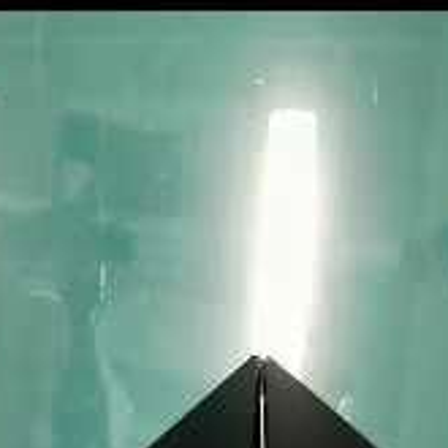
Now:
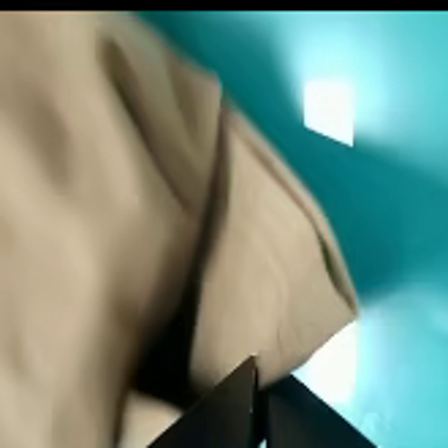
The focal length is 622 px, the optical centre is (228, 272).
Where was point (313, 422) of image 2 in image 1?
on the gripper
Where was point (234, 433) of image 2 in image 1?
on the gripper
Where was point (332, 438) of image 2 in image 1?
on the gripper
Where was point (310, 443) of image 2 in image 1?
on the gripper
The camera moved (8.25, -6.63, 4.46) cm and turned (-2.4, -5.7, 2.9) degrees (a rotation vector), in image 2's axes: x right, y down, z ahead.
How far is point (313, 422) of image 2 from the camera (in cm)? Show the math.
In image 1: it moves with the camera, so can't triangulate
Depth by eye ≈ 14.6 cm
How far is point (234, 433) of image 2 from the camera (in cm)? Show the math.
In image 1: it moves with the camera, so can't triangulate
Depth by eye ≈ 14.0 cm
